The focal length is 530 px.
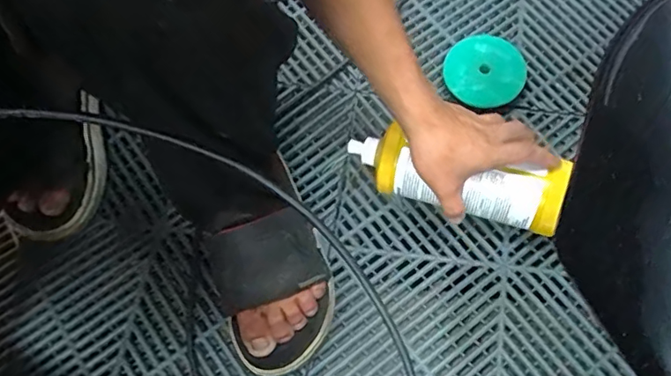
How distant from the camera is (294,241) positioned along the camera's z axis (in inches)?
21.34

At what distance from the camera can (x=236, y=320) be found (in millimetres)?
553

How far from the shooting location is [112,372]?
0.586 m

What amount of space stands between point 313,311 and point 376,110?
26.2 centimetres

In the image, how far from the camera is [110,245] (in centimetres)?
65.5

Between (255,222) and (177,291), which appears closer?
(255,222)

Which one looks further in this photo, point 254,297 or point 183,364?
point 183,364

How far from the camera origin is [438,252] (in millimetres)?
592

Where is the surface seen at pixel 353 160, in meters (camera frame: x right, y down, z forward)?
(0.024, -0.032, 0.651)

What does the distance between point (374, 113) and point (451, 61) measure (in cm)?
11.7

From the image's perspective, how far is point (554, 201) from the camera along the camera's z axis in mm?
522

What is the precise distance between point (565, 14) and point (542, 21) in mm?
32

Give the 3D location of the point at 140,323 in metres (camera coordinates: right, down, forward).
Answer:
(-0.211, 0.151, 0.606)

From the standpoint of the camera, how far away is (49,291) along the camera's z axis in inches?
25.09

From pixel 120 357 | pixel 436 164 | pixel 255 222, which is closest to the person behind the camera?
pixel 436 164

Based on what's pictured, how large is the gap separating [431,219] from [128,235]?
0.356m

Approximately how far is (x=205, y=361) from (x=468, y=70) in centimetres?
45.7

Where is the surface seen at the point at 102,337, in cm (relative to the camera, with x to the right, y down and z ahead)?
(-25.0, 16.6, 60.6)

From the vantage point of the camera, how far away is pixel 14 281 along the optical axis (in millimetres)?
647

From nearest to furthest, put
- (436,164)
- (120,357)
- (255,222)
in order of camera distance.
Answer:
(436,164)
(255,222)
(120,357)

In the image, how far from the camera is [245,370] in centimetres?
56.8

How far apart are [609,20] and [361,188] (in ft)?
1.305
